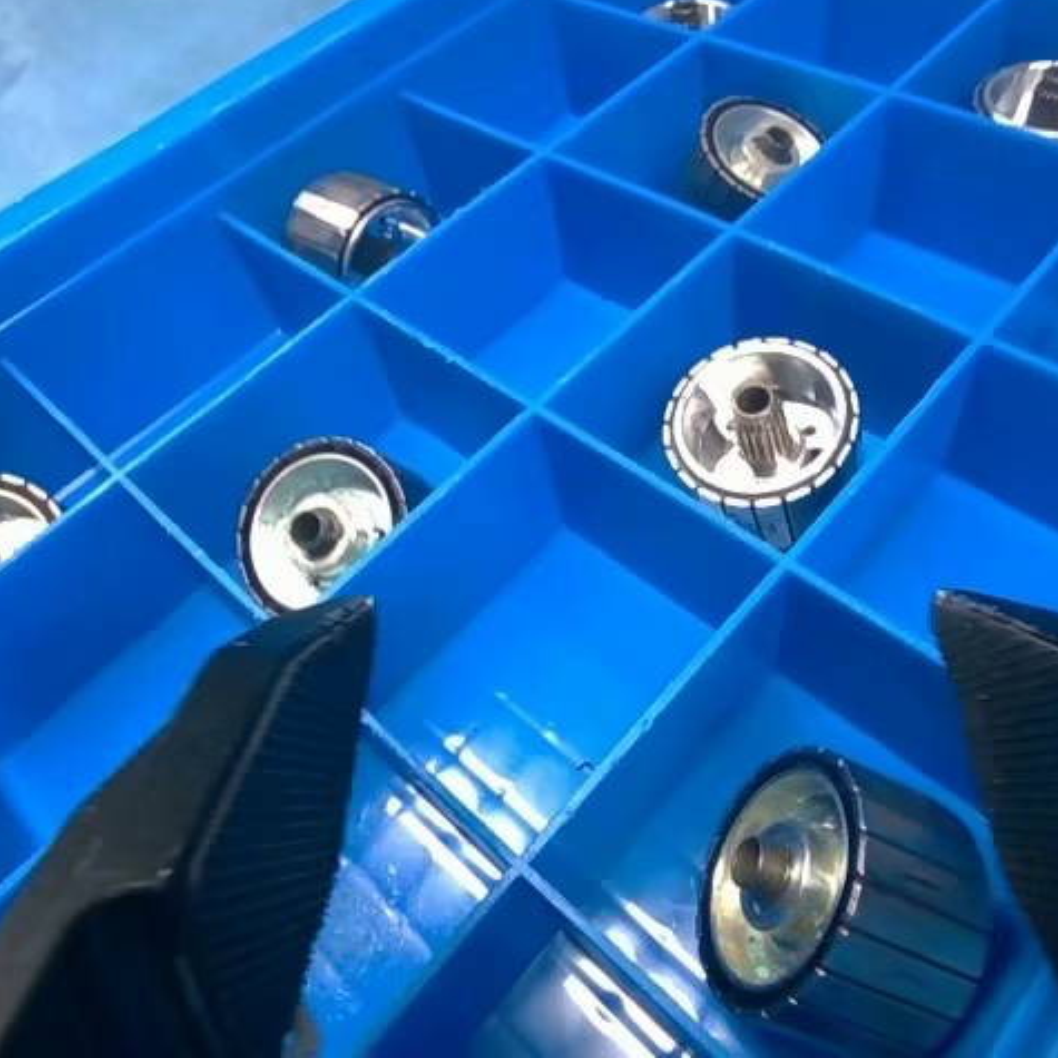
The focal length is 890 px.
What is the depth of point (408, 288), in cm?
18.9
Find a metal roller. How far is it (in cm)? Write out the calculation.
Pixel: (845, 900)
Edges: (712, 854), (985, 963)
Size in pixels = sqrt((985 - 712)**2 + (963 - 854)**2) = 294 px
Physical size ~ 3.8 cm
Distance = focal length * physical size / size in pixels = 890 * 3.8 / 294 = 11.5 cm
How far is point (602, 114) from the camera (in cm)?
20.3
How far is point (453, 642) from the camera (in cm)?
17.2
